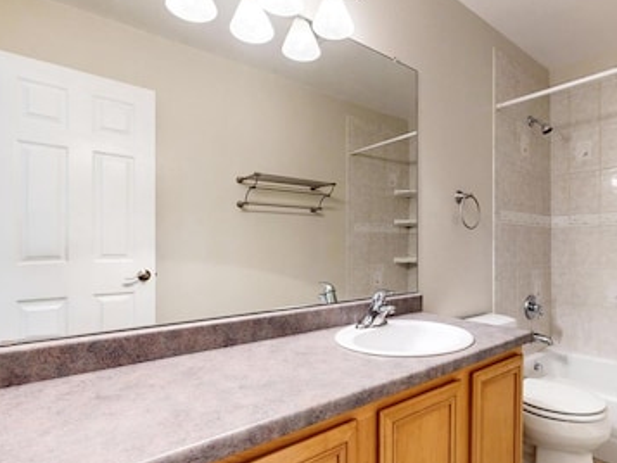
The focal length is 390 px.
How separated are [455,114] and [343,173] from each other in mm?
814

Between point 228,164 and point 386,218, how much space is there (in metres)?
0.72

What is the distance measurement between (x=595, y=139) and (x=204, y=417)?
283 centimetres

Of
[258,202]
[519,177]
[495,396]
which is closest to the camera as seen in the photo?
[495,396]

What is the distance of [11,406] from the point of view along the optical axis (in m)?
0.85

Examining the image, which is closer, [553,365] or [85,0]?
[85,0]

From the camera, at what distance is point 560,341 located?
247cm

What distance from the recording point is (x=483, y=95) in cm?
212

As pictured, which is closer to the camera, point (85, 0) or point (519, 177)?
point (85, 0)

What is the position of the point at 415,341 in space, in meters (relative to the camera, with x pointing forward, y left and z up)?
(1.41, -0.41, -0.41)

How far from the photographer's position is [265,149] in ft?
4.60

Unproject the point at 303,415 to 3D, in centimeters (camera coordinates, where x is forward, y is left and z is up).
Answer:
(73, 0, -34)

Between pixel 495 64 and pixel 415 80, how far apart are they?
0.78m

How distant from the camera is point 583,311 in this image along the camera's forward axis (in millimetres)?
2369

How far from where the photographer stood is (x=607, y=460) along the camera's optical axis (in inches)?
67.2

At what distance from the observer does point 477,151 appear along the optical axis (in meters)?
2.07

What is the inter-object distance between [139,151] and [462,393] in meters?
1.13

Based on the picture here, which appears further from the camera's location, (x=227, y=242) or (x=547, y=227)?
(x=547, y=227)

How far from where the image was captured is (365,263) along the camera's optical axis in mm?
1635

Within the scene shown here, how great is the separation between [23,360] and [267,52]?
1116mm

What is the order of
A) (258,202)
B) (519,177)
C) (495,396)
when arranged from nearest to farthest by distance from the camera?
(495,396), (258,202), (519,177)

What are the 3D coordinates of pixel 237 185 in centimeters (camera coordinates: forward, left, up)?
(135, 20, 14)

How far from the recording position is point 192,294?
4.10 feet
